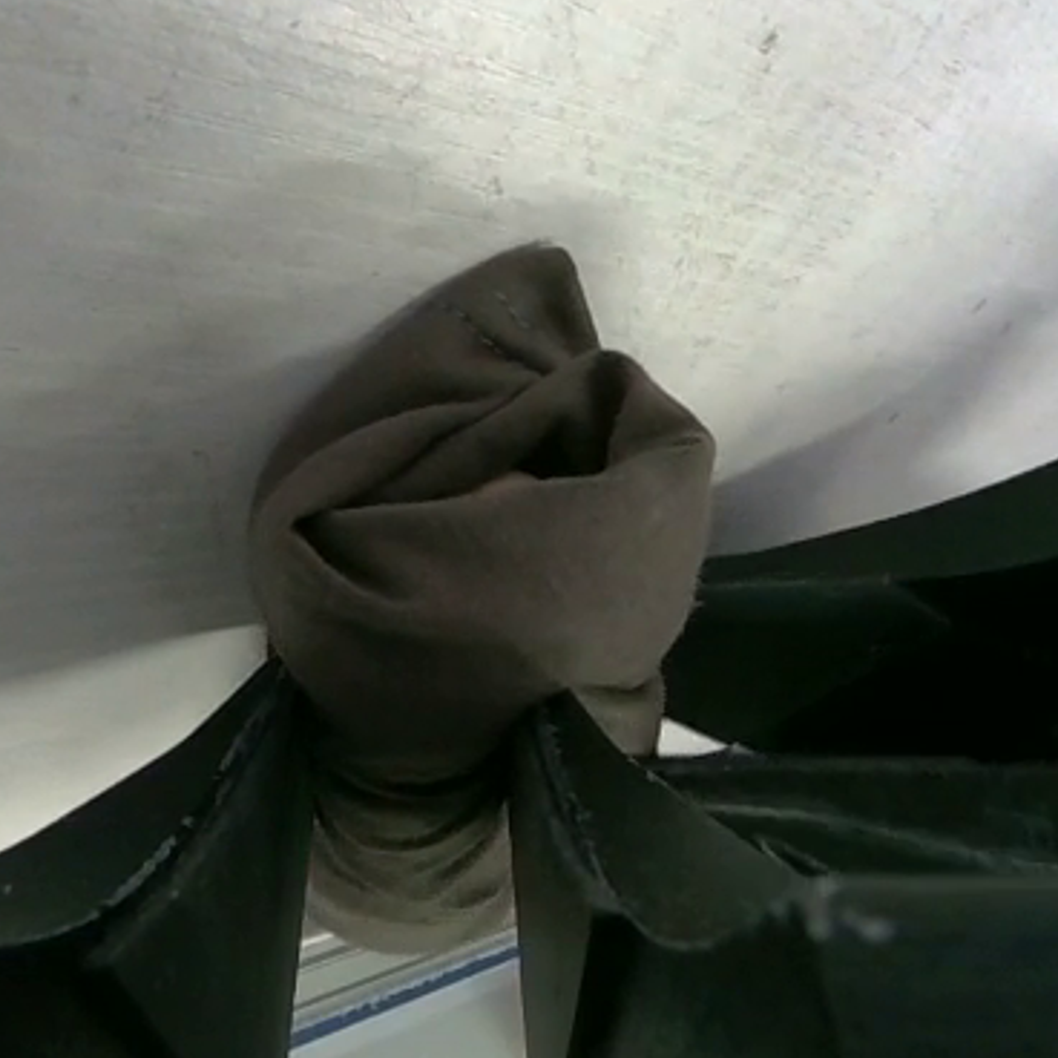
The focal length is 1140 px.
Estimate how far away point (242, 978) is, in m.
0.090
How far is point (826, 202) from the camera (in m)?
0.157
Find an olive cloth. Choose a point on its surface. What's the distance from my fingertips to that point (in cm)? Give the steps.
Where the fingertips would meet: pixel (416, 672), depth ≈ 14.9 cm
Olive cloth: pixel (481, 513), depth ≈ 12.2 cm
Ahead = object depth − fingertip depth = 12.2 − 14.9 = -2.7 cm
Right of the fingertips ≈ 0.8 cm
Down from the fingertips ≈ -2.0 cm
Total distance = √(ahead² + right² + down²) = √((-2.7)² + 0.8² + (-2.0)²) = 3.5 cm
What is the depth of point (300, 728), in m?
0.129
